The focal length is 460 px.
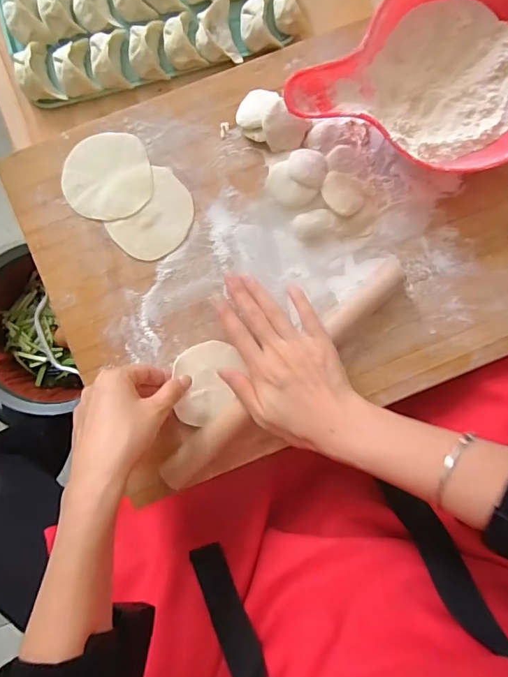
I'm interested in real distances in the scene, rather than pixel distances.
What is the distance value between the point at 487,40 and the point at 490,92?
0.04m

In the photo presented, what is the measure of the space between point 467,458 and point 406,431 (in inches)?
1.64

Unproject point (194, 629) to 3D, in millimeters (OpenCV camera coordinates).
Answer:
(-54, 262, 426)

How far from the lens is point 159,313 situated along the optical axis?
1.366 ft

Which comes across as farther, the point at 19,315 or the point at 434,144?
the point at 19,315

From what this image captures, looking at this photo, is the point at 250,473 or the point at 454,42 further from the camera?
the point at 250,473

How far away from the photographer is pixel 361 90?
0.38 metres

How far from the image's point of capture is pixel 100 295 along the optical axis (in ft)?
1.36

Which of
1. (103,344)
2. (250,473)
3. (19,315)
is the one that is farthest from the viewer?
(19,315)

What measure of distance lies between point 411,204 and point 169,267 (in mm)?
235

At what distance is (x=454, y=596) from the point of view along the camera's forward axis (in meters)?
0.36

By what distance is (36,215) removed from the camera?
1.328ft

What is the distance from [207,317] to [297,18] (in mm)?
292

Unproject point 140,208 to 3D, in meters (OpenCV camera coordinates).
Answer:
(-0.105, -0.120, 0.412)

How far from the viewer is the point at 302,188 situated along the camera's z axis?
1.321 ft

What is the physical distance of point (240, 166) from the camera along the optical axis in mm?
416

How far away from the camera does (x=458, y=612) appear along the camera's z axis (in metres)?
0.35

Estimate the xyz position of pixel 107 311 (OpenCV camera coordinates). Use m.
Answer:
(-0.135, -0.025, 0.418)

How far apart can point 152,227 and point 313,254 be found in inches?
5.92

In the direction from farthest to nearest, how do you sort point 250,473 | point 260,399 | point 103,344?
point 250,473 > point 103,344 > point 260,399

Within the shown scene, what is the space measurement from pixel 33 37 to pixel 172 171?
179mm

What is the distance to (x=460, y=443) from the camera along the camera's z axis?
31.7cm

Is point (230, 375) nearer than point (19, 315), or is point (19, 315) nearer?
point (230, 375)
